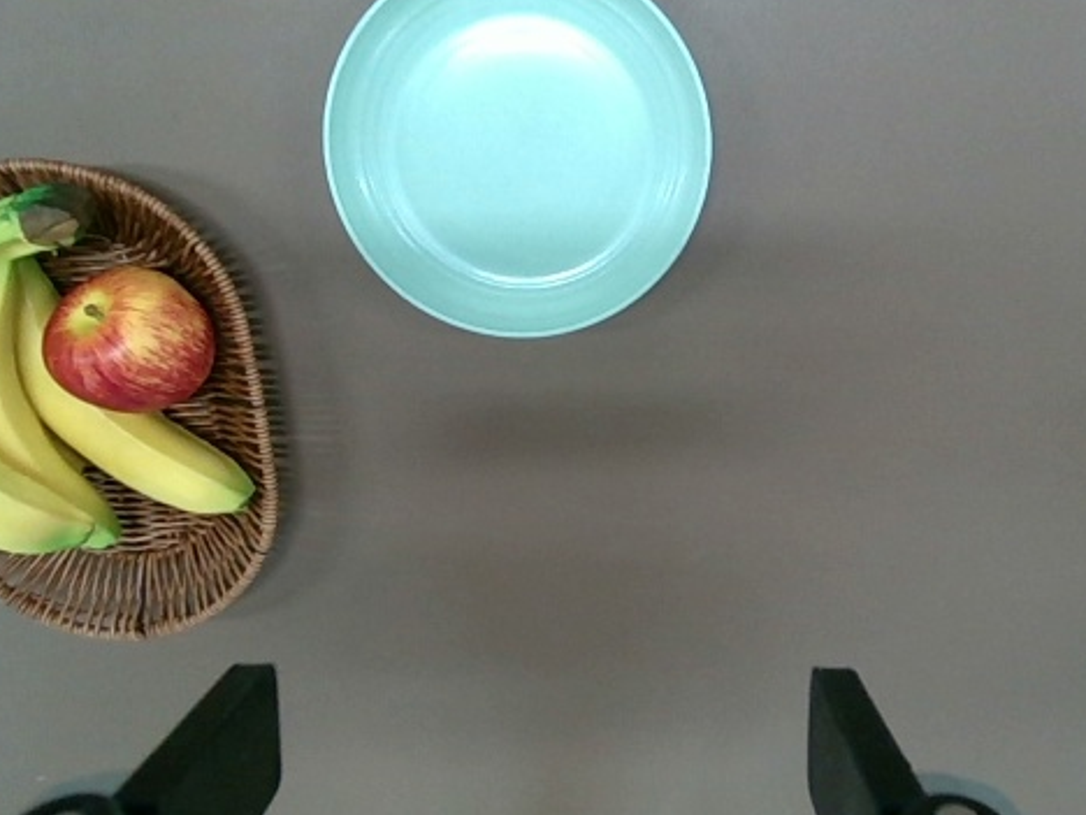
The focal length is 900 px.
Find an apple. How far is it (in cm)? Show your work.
Position in the image: (128, 337)
Edge pixels: (74, 288), (184, 398)
Size in pixels = sqrt((184 - 74)^2 + (398 - 288)^2) = 156 px
Actual size: about 7.7 cm
Depth = focal length * actual size / size in pixels = 900 * 7.7 / 156 = 44.4 cm
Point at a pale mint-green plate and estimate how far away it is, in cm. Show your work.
Position in the image: (516, 114)
Edge pixels: (326, 140), (711, 140)
Size in pixels = 711 - 326 = 385 px
Actual size: about 19.8 cm
Depth = focal length * actual size / size in pixels = 900 * 19.8 / 385 = 46.3 cm
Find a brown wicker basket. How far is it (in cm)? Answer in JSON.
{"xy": [175, 567], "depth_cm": 54.5}
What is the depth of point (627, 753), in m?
0.599
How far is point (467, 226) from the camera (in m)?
0.490
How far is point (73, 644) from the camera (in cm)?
57.5
